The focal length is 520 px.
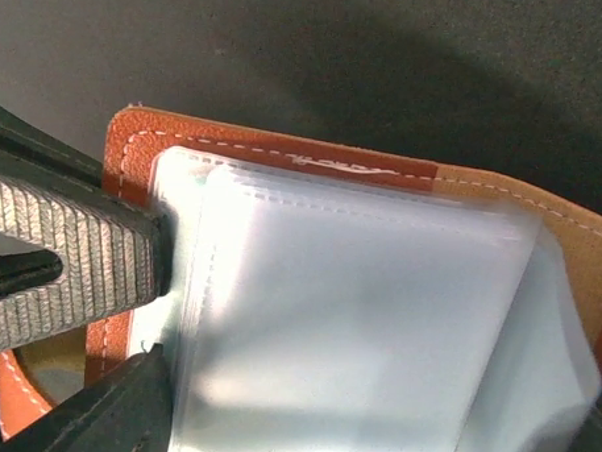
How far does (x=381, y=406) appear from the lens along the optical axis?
0.297 ft

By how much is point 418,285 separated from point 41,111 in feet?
0.539

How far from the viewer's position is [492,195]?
0.090 metres

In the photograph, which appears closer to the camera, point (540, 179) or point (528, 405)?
point (528, 405)

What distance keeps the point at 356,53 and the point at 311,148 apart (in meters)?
0.046

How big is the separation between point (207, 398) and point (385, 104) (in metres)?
0.074

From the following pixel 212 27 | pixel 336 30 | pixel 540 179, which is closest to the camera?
pixel 540 179

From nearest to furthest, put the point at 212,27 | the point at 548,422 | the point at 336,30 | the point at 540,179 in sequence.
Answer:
the point at 548,422, the point at 540,179, the point at 336,30, the point at 212,27

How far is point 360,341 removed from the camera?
87 mm

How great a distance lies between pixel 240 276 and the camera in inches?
3.34

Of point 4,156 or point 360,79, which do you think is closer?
point 4,156

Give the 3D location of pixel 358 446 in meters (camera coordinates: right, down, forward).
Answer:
(0.010, 0.039, 0.093)

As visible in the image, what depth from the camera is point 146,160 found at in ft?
0.286

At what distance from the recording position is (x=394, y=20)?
0.116 meters

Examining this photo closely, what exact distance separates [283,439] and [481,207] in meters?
0.053

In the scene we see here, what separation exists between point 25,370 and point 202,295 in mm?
40

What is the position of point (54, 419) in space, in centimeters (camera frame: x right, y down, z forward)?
(-3.1, 2.5, 6.9)

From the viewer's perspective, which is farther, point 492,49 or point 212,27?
point 212,27

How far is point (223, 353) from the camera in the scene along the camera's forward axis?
0.293ft

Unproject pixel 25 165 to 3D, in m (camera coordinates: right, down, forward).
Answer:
(-0.044, -0.010, 0.083)

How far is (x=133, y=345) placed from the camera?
0.098 m

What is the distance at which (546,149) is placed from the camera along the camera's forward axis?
0.337ft

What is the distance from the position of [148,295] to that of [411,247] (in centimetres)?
4.5
